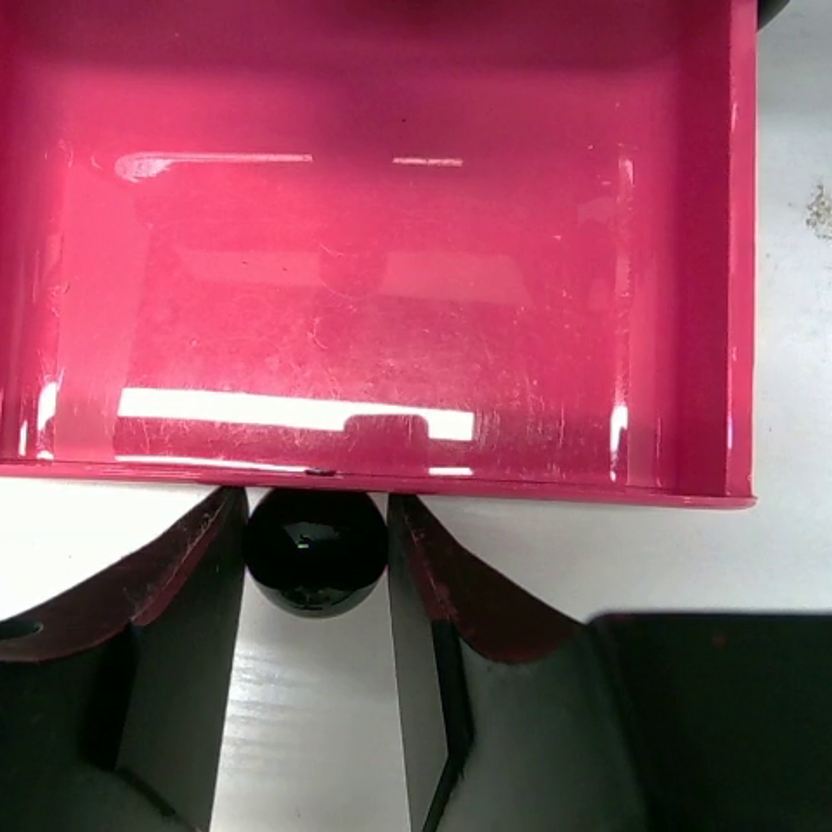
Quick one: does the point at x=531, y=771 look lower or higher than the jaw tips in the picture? lower
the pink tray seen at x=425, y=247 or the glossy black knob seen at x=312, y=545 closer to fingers the glossy black knob
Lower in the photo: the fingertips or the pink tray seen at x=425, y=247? the fingertips
